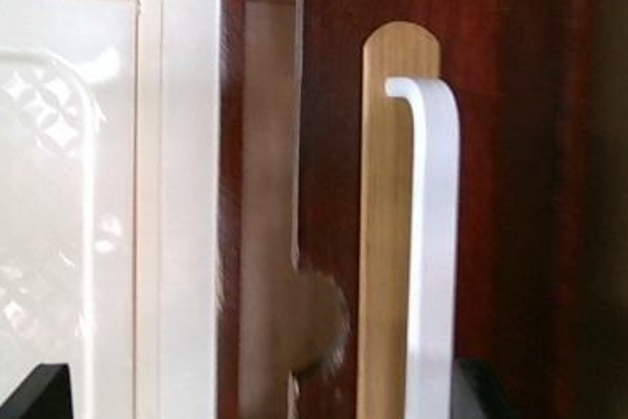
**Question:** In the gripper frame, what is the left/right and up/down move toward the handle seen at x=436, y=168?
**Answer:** right by 5.3 centimetres, up by 3.4 centimetres

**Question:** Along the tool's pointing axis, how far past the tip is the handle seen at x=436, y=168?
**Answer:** roughly 4.5 centimetres

